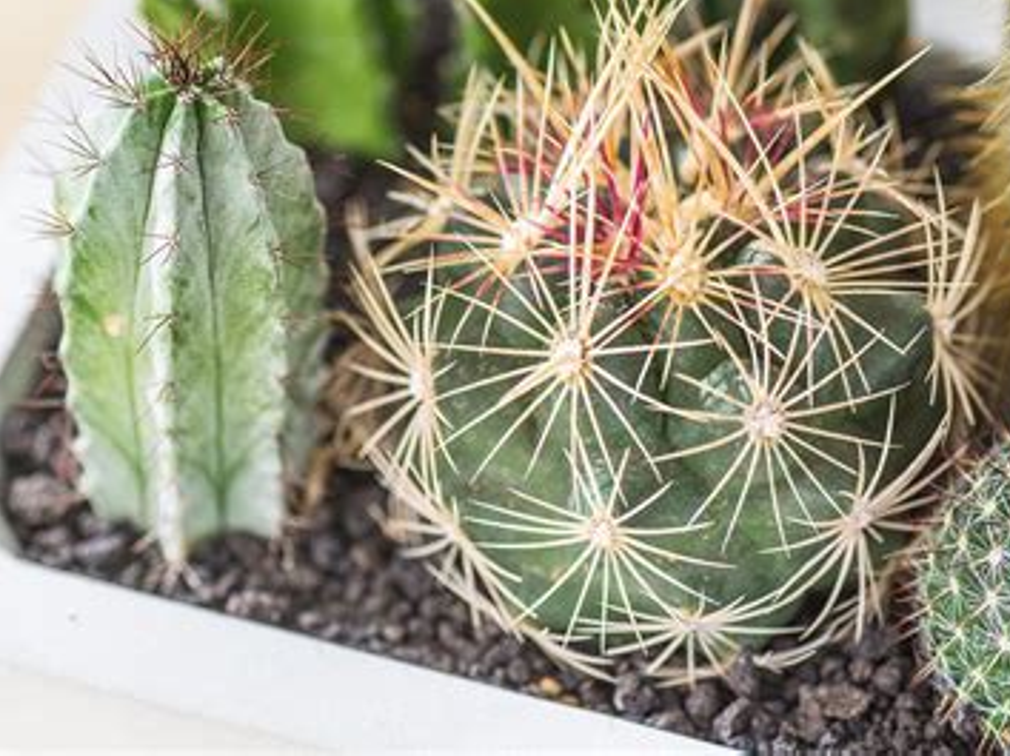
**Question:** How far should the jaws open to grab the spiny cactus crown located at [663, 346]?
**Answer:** Around 0.073 metres.

